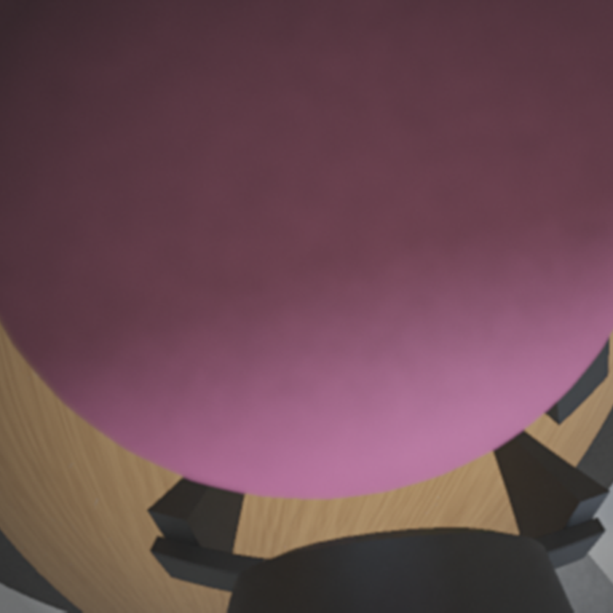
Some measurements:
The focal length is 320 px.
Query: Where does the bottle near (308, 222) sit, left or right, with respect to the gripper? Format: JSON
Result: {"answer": "left"}
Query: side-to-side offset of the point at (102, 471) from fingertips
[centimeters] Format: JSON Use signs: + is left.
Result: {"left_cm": 23.0}
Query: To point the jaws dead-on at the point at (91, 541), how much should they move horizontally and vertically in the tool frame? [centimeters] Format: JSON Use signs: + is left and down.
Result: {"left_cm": 32.9, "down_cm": 26.7}
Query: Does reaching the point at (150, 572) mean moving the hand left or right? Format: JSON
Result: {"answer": "left"}
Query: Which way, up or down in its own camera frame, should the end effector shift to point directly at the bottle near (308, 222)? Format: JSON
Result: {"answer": "up"}
